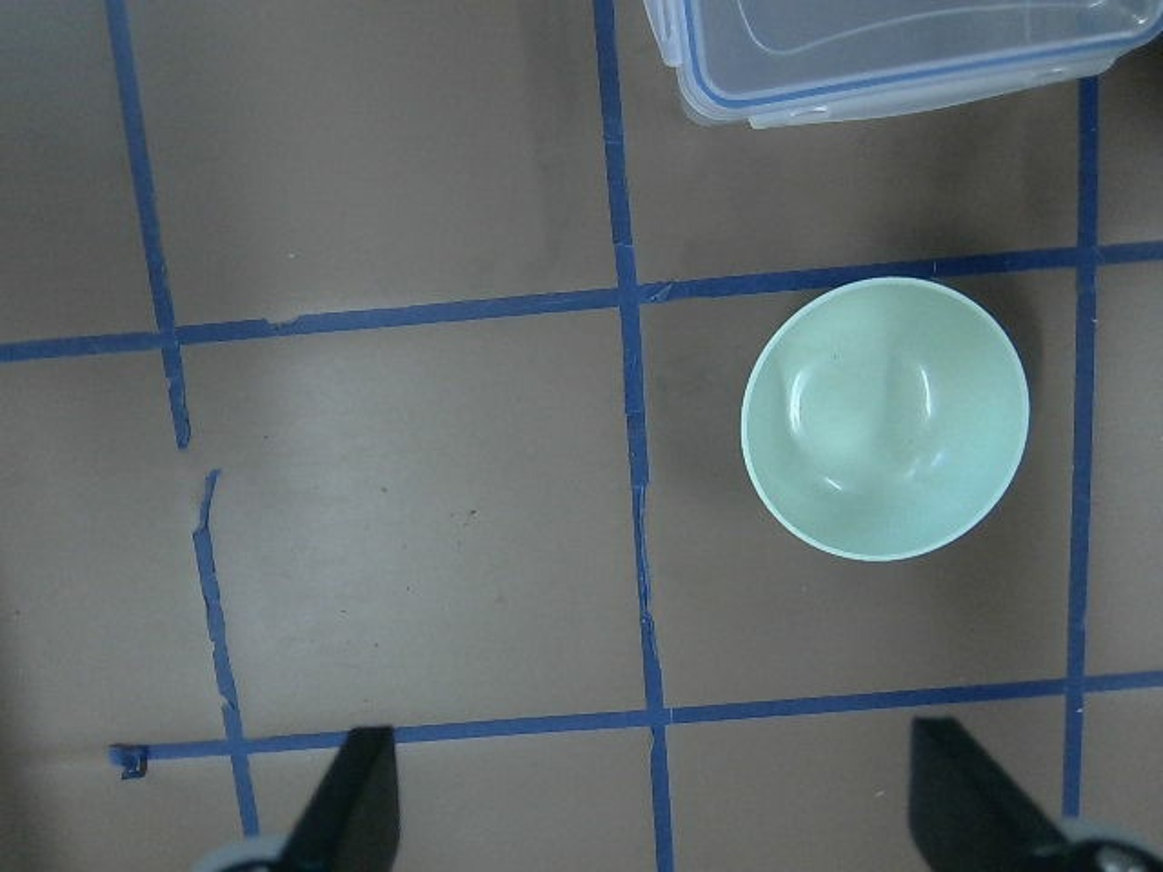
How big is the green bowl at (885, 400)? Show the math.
True size ≈ 13.4 cm
Edge pixels: (782, 522), (987, 316)
Apparent size = √((987 − 782)² + (522 − 316)²) = 291 px
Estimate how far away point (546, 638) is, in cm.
47.9
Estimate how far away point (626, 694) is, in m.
0.48
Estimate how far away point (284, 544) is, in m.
0.47
